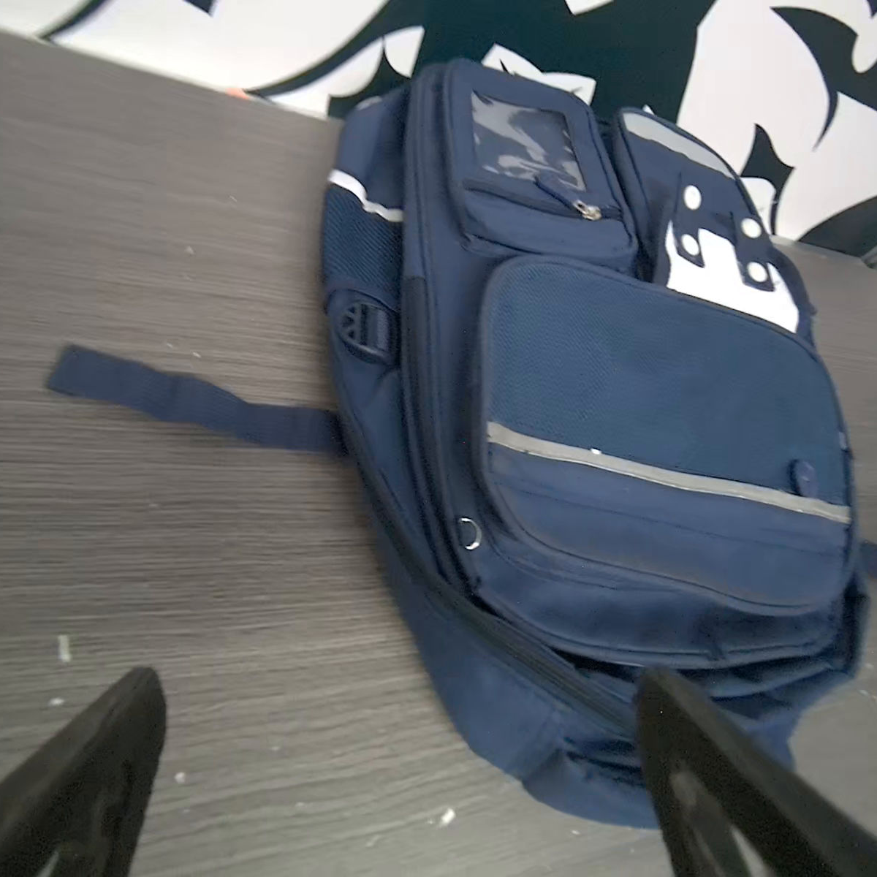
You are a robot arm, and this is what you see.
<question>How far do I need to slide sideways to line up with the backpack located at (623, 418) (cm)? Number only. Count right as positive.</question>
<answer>11.8</answer>
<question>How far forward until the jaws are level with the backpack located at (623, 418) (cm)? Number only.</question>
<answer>15.7</answer>
